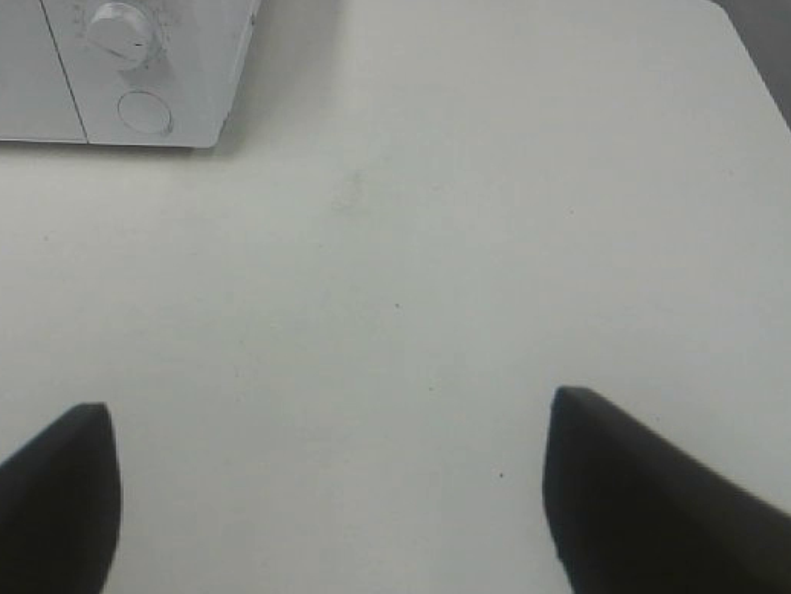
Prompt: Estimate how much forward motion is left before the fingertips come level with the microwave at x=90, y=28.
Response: 363 mm.

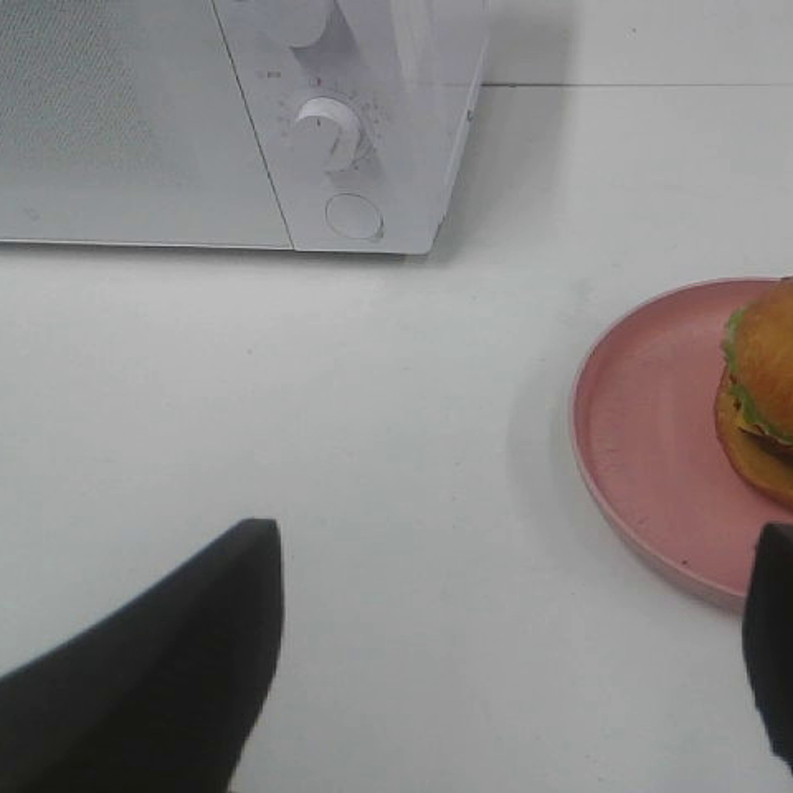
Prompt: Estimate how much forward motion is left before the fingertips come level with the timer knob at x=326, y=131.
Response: 364 mm.

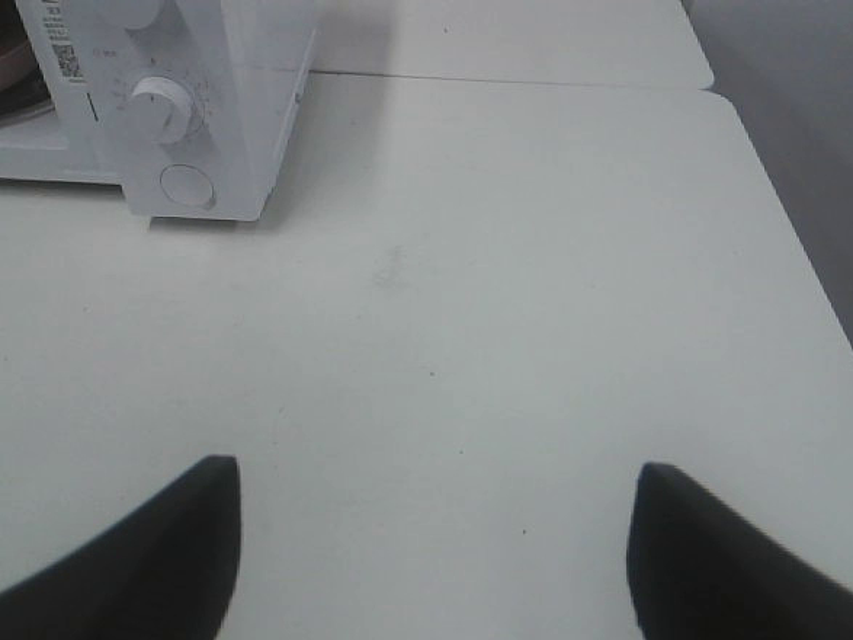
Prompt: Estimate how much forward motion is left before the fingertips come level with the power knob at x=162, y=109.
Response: 352 mm.

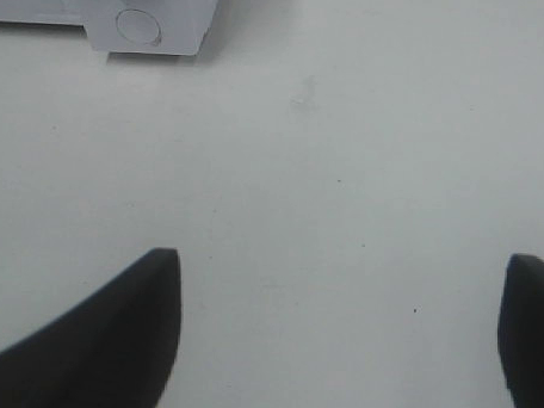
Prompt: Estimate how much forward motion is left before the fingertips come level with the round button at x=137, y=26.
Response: 395 mm.

